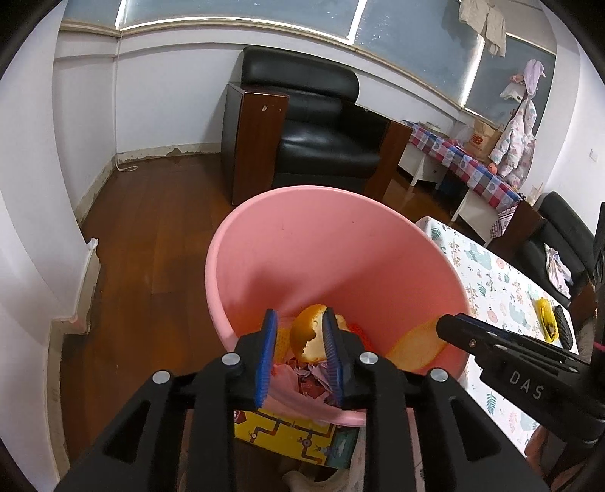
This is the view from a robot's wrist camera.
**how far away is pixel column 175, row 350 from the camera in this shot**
approx. 559 millimeters

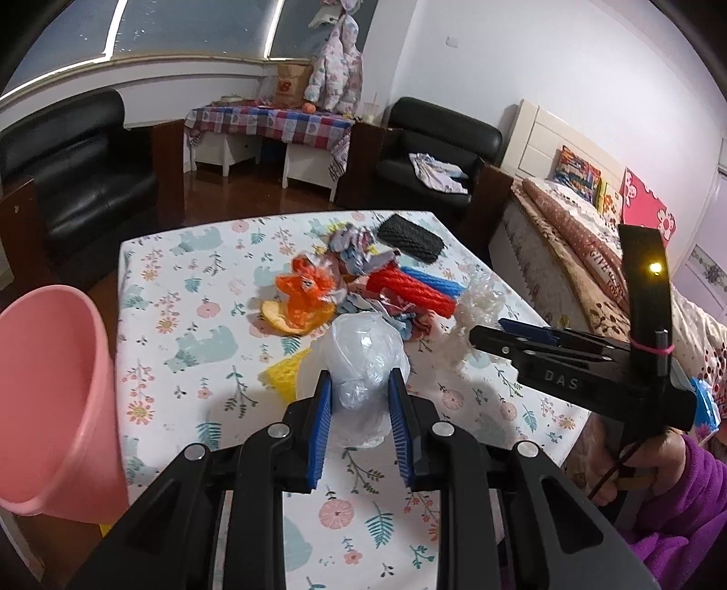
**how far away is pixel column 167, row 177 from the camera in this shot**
approx. 909 millimeters

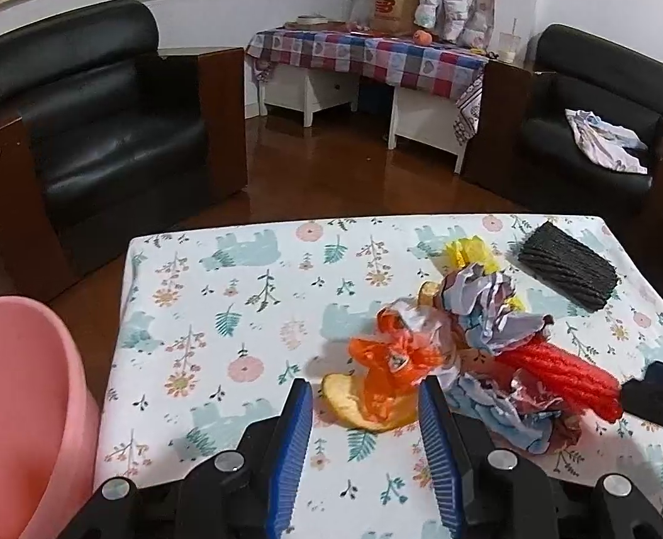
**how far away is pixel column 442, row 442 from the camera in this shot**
approx. 85 millimeters

